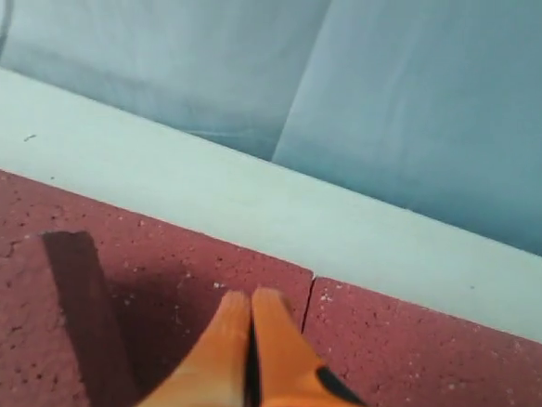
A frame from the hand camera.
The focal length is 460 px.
Distance from the claw tips to the back-row bricks at pixel column 424, row 361 is estimated at 14 cm.
